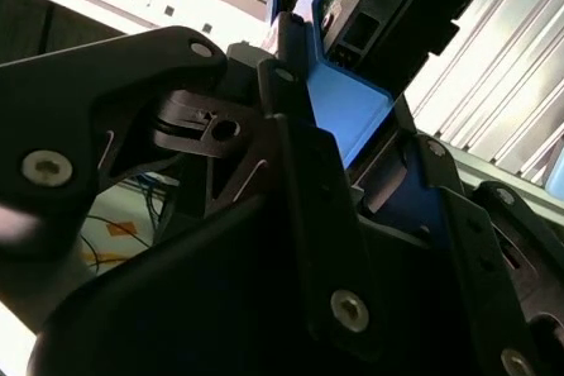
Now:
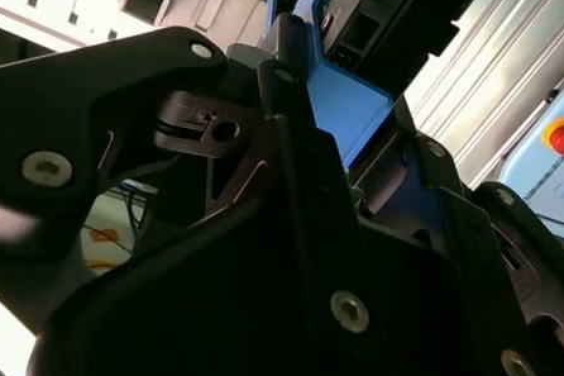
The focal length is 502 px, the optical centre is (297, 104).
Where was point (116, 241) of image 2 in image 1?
[134, 234]
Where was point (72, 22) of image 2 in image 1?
out of view
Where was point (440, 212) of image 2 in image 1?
on the gripper
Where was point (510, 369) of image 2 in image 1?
on the gripper
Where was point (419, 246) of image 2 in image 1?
on the gripper
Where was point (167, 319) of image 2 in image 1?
on the gripper
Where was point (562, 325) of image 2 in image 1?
on the gripper
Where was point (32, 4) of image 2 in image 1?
out of view
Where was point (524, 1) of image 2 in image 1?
out of view
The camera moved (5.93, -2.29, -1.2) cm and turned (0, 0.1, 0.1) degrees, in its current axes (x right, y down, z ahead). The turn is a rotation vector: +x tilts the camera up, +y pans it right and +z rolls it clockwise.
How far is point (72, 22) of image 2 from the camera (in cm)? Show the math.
In image 1: out of view, so can't triangulate
Depth ≈ 49.2 cm
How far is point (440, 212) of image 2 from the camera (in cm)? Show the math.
In image 1: it moves with the camera, so can't triangulate
Depth ≈ 10.0 cm
